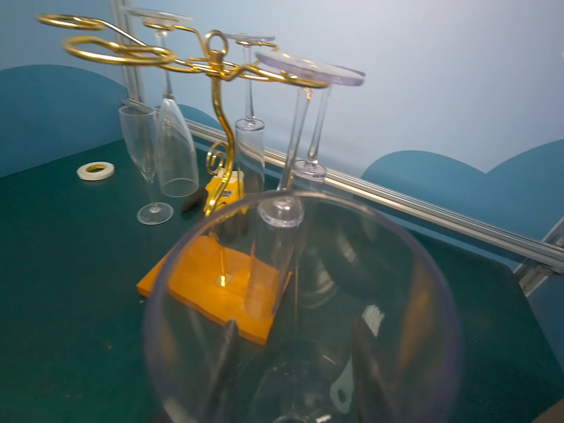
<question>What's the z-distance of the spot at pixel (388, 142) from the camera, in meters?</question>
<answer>0.550 m, roughly.</answer>
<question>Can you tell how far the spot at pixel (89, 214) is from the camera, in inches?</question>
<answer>Its depth is about 19.6 in.</answer>
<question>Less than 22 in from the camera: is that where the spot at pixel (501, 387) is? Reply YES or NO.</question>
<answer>YES</answer>
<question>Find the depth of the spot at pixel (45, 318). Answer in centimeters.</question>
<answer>34.3 cm from the camera.</answer>
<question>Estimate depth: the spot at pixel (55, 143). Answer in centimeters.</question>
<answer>It's about 66.4 cm away.</answer>
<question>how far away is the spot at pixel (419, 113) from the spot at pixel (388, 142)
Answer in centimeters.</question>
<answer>About 8.4 cm apart.</answer>
